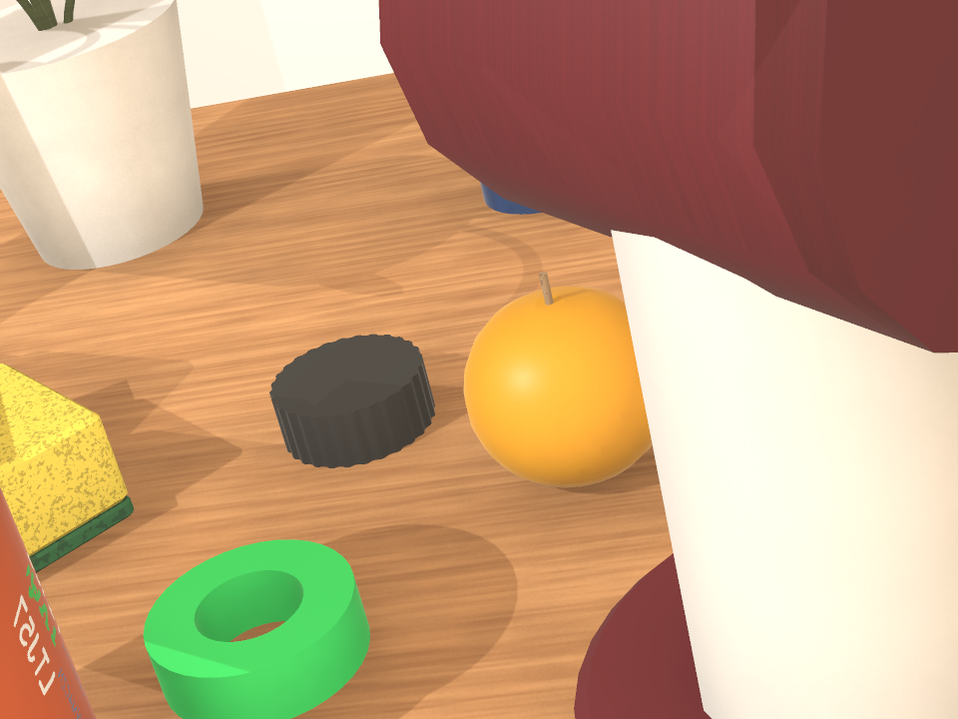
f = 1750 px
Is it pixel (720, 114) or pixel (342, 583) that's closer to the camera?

That would be pixel (720, 114).

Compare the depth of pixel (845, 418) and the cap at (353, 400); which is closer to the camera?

Should be pixel (845, 418).

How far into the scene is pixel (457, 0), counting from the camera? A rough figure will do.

13 in, roughly.

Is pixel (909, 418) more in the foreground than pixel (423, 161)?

yes

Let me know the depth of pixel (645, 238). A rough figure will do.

Roughly 13 in.

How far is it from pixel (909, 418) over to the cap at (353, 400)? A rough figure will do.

Around 11 in.

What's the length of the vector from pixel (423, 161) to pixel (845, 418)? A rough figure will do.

It's about 20 in.

